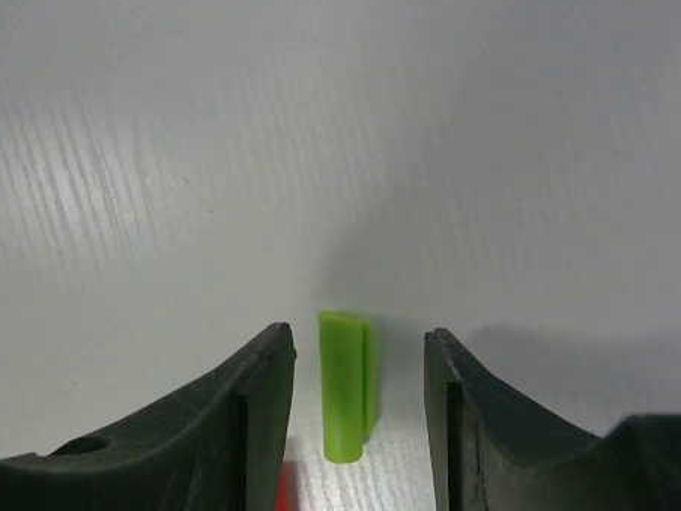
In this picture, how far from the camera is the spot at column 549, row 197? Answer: I'd estimate 15.2cm.
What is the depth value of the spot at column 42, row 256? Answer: Estimated at 18.6cm.
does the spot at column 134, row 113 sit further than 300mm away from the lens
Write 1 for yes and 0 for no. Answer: 0
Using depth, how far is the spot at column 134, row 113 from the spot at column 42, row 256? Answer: Estimated: 5.3cm.
